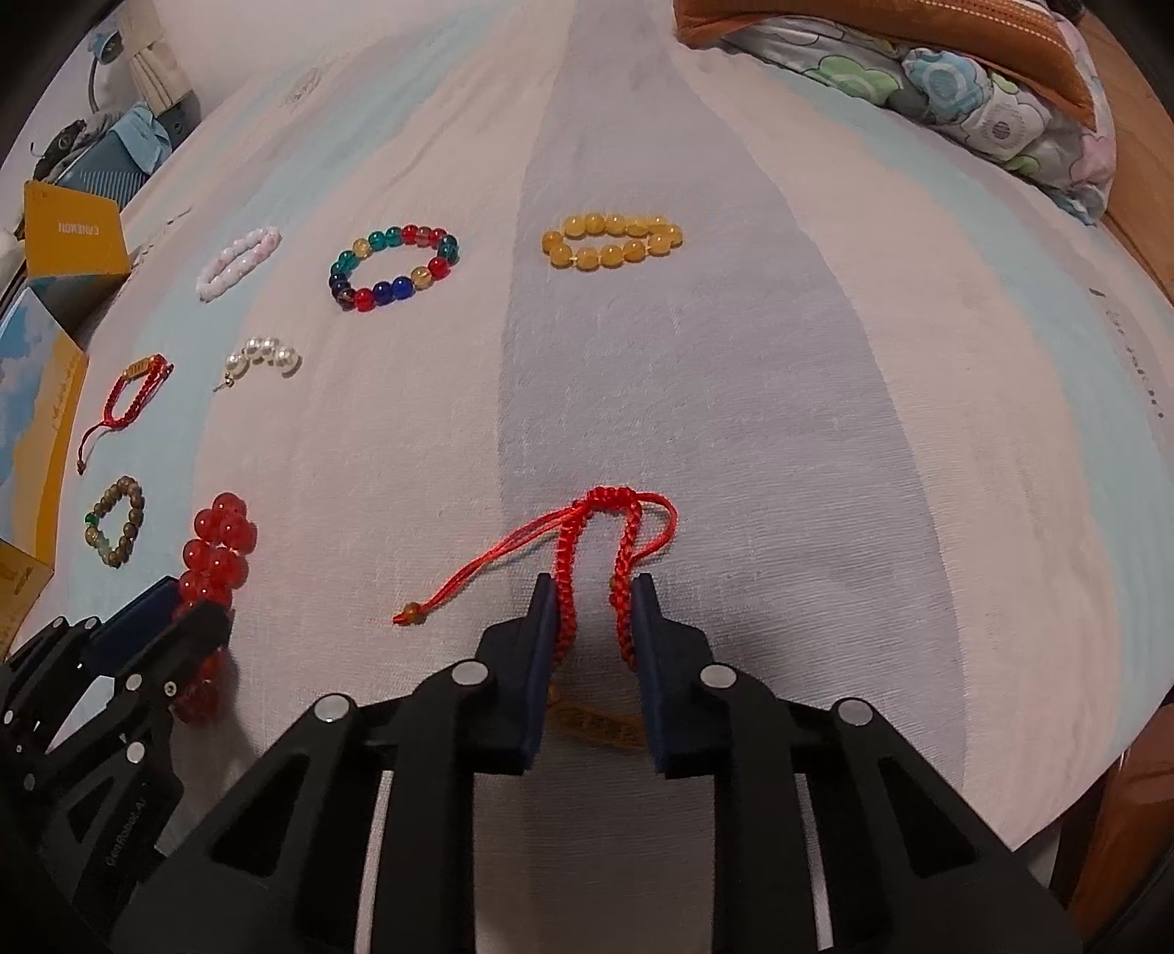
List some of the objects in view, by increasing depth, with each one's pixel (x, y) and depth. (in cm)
red braided bracelet: [571, 521], 13.1 cm
white pearl bracelet: [271, 351], 15.7 cm
multicolored bead bracelet: [403, 288], 17.3 cm
multicolored bead bracelet: [656, 236], 18.4 cm

